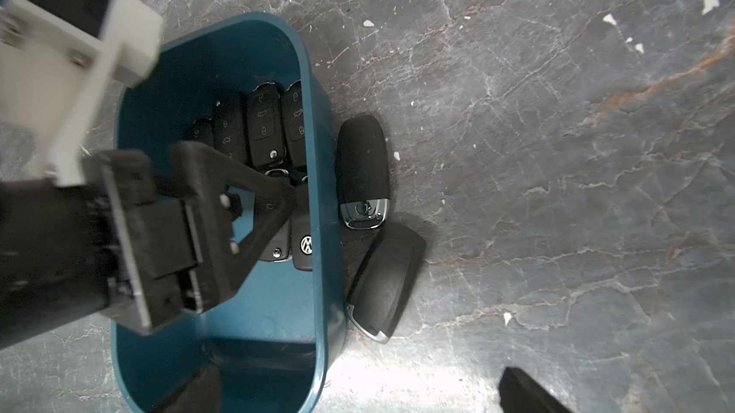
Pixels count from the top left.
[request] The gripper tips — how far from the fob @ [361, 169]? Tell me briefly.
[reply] approx 13.9 cm
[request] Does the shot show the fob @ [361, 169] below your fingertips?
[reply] no
